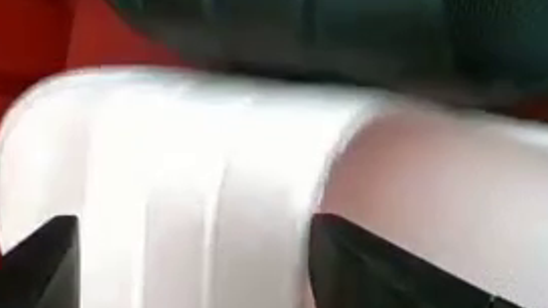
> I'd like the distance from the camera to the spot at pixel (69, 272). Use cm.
8 centimeters
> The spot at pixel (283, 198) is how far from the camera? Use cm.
13 centimeters
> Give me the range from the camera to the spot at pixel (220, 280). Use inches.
5 inches
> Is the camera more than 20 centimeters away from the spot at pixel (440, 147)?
no
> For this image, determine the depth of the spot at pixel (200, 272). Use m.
0.14 meters
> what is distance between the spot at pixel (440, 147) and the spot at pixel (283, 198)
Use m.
0.05 meters
